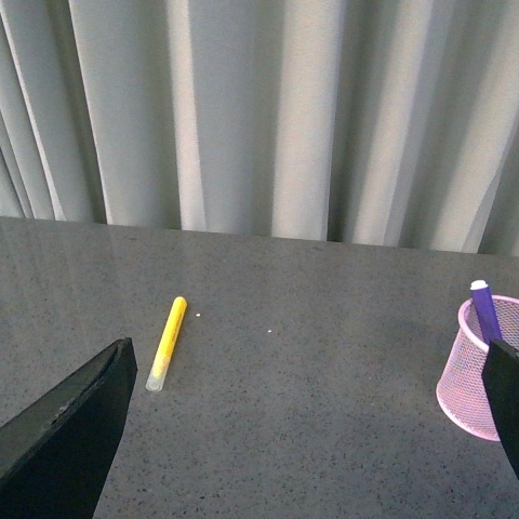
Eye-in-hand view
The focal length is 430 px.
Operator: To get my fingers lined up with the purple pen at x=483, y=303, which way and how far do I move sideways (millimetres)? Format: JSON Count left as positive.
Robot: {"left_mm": -180}
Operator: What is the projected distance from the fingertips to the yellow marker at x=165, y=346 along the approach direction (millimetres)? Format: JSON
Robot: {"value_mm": 265}
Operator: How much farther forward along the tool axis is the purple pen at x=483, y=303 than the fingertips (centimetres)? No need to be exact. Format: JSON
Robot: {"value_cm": 23}
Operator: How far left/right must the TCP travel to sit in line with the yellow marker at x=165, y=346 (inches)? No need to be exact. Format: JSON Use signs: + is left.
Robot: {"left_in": 4}
